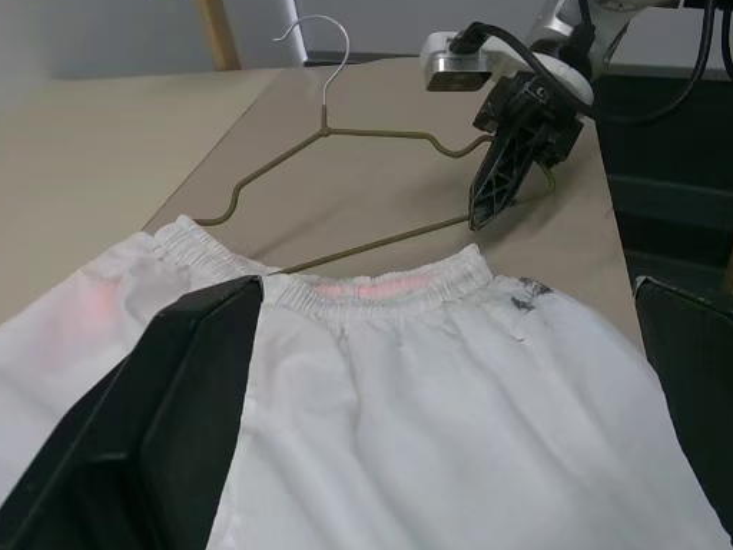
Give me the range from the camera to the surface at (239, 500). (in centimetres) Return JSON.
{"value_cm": 25.6}
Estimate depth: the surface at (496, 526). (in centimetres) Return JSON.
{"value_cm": 23.5}
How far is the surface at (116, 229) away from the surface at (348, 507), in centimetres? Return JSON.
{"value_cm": 34.7}
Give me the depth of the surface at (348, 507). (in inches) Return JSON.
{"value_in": 9.8}
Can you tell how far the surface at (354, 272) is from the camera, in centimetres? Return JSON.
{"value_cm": 40.1}
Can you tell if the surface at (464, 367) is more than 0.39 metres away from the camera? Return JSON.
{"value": false}
